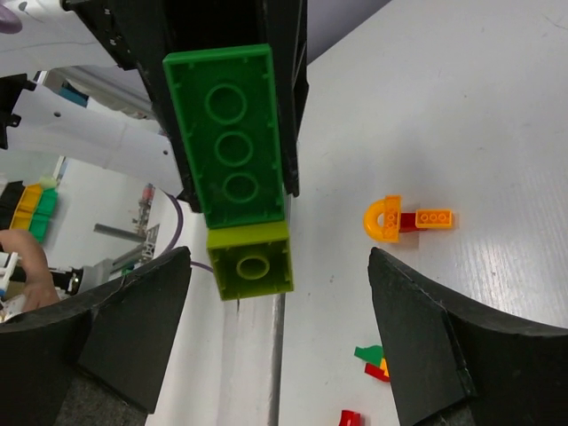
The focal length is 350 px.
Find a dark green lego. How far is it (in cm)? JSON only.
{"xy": [222, 88], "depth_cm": 10.9}
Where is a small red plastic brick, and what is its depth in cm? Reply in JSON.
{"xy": [371, 370], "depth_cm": 32.9}
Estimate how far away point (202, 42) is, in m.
0.158
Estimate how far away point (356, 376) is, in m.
0.355
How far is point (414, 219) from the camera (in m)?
0.346
